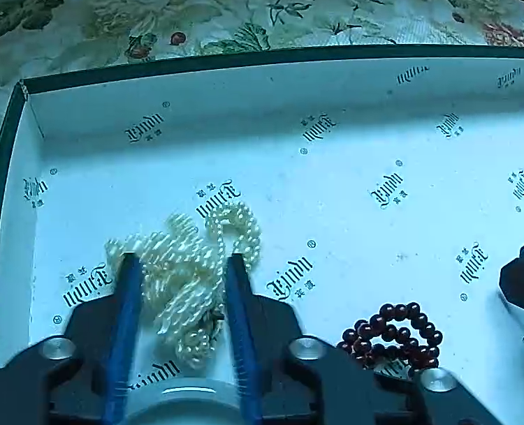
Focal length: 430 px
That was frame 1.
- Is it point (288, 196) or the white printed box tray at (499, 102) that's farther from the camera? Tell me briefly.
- The white printed box tray at (499, 102) is further away.
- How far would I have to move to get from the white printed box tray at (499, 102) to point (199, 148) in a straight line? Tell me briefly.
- About 173 millimetres, straight-line.
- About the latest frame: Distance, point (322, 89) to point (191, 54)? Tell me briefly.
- Best guess: 79 millimetres.
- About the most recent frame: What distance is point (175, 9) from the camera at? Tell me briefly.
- Approximately 246 millimetres.
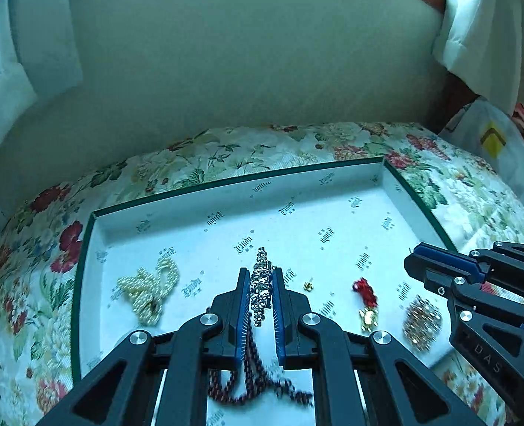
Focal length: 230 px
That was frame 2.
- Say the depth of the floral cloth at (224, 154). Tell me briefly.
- Around 302 millimetres.
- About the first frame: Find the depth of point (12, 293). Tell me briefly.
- Estimated at 123 millimetres.
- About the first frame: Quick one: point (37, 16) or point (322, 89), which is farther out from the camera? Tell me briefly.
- Point (37, 16) is farther.
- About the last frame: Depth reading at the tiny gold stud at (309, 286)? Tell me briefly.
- About 177 millimetres from the camera.
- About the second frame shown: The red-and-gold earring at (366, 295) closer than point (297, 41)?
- Yep
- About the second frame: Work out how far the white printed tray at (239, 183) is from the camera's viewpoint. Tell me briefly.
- Its depth is about 217 millimetres.
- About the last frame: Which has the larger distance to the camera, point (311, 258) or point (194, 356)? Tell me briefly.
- The more distant is point (311, 258).
